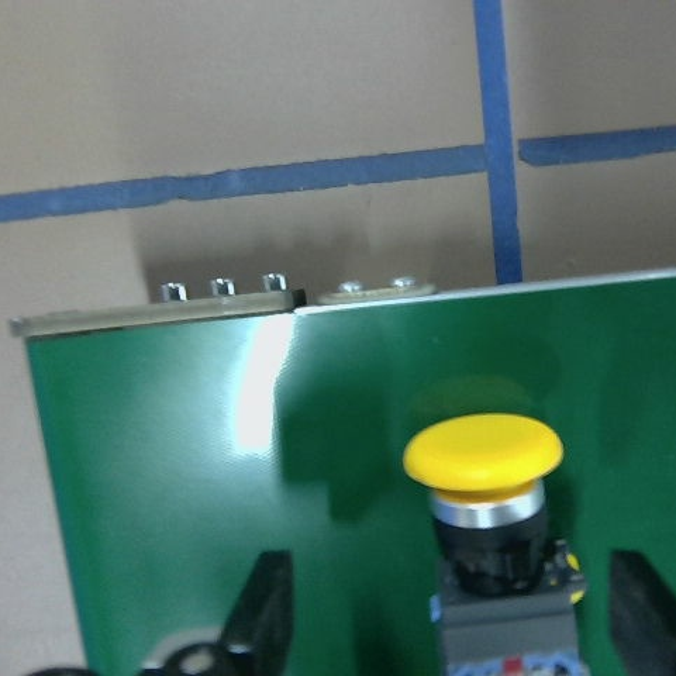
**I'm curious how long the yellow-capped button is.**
Roughly 4.3 centimeters

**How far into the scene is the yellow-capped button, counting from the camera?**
Roughly 16.9 centimeters

